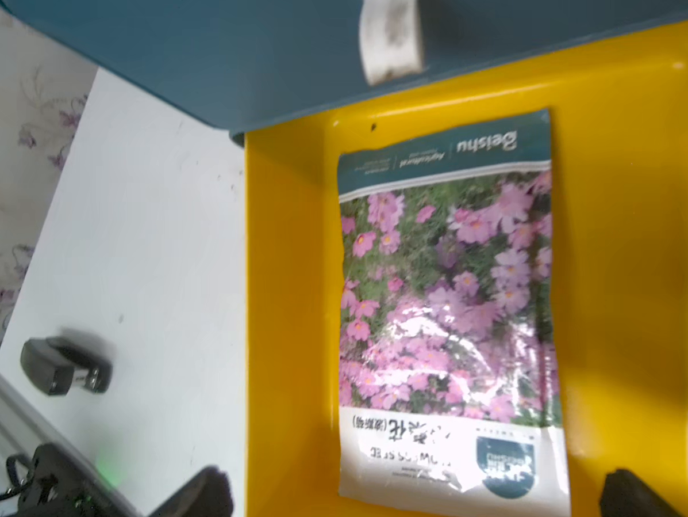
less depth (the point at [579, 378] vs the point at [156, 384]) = The point at [579, 378]
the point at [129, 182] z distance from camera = 0.471 m
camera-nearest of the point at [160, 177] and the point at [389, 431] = The point at [389, 431]
